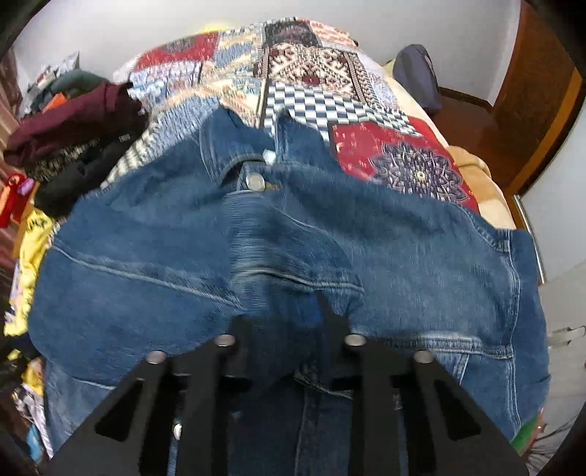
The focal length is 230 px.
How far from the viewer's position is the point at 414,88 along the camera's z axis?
88.4cm

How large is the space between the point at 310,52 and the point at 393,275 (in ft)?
1.599

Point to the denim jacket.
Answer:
(293, 238)

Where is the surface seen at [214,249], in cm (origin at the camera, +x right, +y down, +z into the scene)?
(-5.2, 0.4, 15.7)

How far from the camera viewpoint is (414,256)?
16.1 cm

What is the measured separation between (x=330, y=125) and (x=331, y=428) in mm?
320

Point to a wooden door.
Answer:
(538, 110)

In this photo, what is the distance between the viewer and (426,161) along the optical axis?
21.7 centimetres

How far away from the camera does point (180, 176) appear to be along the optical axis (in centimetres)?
20.3

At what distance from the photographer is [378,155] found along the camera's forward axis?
0.234 meters

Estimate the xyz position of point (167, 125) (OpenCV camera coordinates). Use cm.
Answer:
(-17.6, -17.4, 26.6)

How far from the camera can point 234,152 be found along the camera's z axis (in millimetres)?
189

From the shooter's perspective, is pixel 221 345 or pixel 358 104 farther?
pixel 358 104

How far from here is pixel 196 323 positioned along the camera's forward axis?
117mm

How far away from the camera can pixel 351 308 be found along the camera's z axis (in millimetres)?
141

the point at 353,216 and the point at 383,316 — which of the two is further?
the point at 353,216

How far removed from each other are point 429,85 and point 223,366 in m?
1.475

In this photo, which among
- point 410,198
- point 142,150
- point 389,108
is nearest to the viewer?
point 410,198

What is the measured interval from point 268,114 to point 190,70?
363 millimetres
